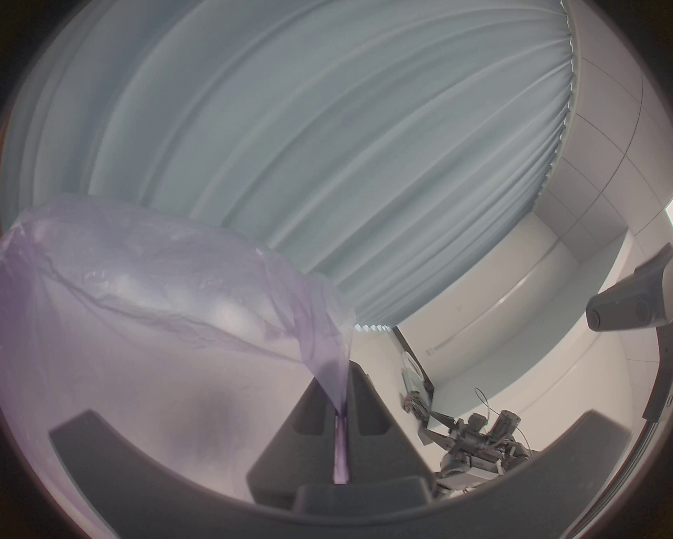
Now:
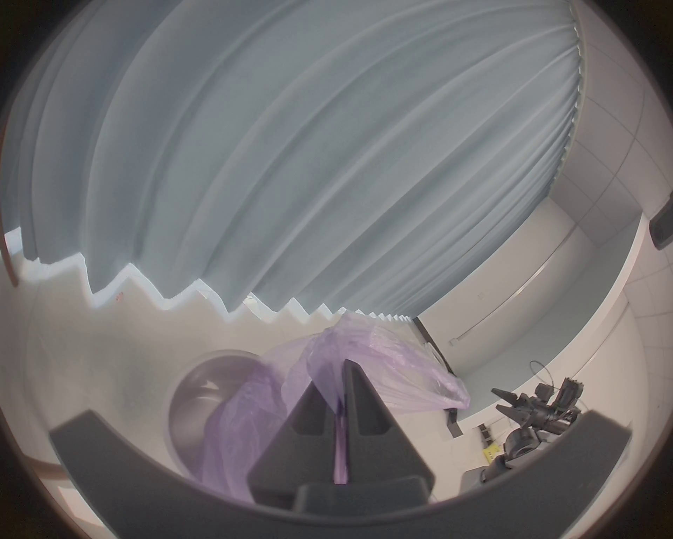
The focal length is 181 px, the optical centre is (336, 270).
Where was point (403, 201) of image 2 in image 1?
[365, 228]
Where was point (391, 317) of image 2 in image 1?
[369, 327]
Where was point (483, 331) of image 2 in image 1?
[461, 341]
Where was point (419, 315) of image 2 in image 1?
[398, 324]
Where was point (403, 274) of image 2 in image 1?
[374, 290]
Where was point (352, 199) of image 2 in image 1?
[311, 230]
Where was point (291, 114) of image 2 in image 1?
[245, 165]
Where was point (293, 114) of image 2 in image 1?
[248, 164]
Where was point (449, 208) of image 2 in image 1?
[416, 231]
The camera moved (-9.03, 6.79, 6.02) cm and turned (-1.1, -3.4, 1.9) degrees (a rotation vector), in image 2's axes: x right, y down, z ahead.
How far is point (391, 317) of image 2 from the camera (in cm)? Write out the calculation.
In image 1: (369, 327)
Lens distortion: small
With the camera's turn undone = (369, 327) rotated by (1.1, 3.4, -1.9) degrees = (382, 323)
Shift in x = 382 − 391 = -9 px, too small to triangulate
Estimated depth ≈ 161.6 cm
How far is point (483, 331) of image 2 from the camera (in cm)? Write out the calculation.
In image 1: (461, 341)
Lens distortion: too large to triangulate
Estimated depth ≈ 183.5 cm
